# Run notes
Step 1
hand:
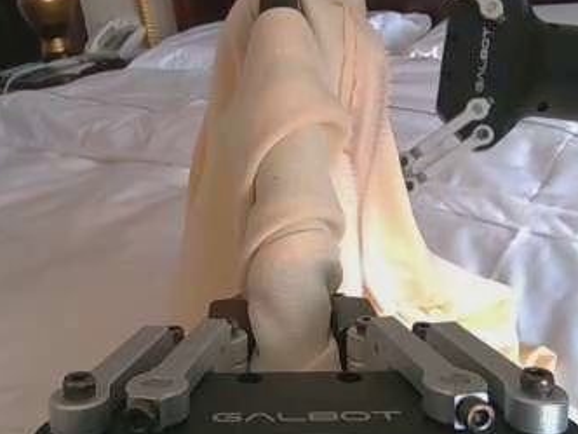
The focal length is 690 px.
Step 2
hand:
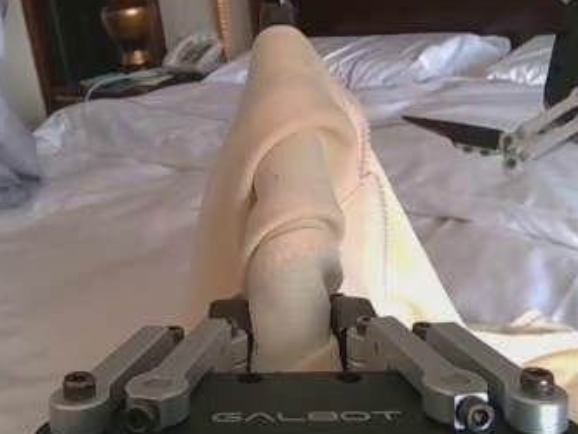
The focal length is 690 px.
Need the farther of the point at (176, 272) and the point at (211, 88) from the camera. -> the point at (211, 88)
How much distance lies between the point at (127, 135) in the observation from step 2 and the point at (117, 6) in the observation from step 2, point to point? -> 130 centimeters
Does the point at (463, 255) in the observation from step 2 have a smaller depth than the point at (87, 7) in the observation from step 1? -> yes
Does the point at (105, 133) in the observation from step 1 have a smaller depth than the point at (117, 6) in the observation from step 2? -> yes
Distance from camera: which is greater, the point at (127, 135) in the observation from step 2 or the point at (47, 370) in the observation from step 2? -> the point at (127, 135) in the observation from step 2
